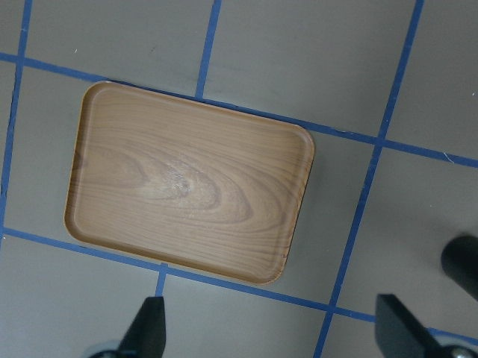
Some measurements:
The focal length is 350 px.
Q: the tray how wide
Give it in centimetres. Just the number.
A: 31.3
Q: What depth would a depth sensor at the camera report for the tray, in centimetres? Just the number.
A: 47.3
